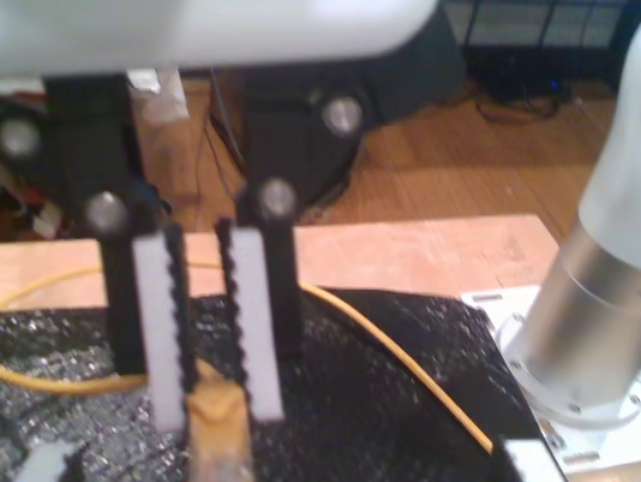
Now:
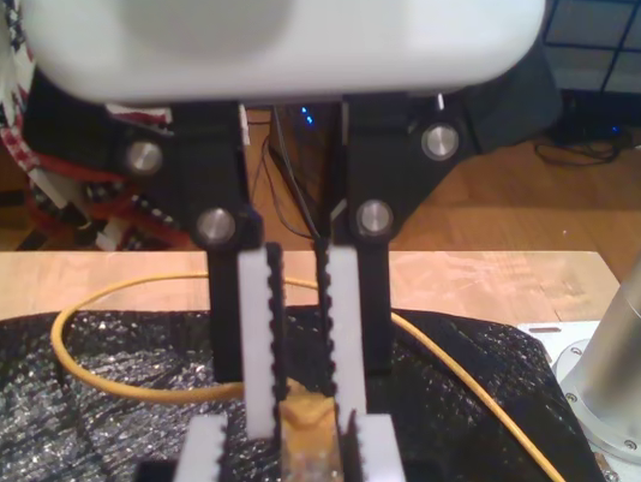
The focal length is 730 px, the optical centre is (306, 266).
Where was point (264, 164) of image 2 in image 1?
[207, 134]
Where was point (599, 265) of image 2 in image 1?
[538, 229]
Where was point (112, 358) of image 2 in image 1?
[43, 360]
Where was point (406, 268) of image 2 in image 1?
[348, 242]
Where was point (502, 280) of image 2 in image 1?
[444, 250]
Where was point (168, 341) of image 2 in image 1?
[103, 338]
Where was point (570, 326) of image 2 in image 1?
[512, 292]
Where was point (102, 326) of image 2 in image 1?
[32, 326]
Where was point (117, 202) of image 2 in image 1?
hidden
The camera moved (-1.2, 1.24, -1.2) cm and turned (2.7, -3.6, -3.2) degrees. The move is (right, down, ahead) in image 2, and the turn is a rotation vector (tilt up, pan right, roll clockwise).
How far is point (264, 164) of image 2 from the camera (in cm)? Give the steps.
Match in image 1: (207, 134)
Lens distortion: small
Corrected for the turn = (207, 134) rotated by (-2.7, 3.6, 3.2) degrees = (260, 166)
Shift in x = 260 - 264 = -4 px, too small to triangulate
Depth ≈ 220.8 cm
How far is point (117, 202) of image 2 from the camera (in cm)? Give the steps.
Match in image 1: hidden, so can't triangulate
Depth ≈ 119.2 cm
